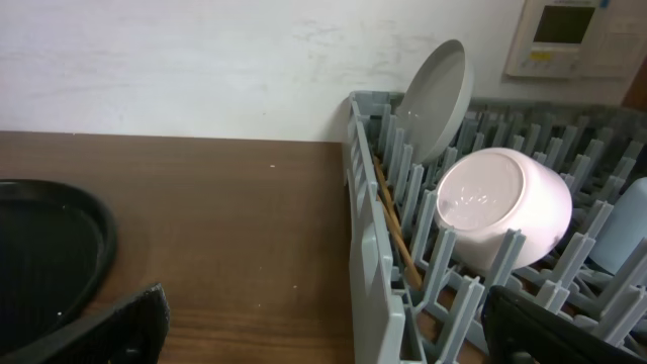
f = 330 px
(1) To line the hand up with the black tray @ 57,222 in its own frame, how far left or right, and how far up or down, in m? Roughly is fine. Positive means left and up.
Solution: +0.31, -0.13
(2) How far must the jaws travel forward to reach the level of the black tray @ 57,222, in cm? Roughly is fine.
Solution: 25
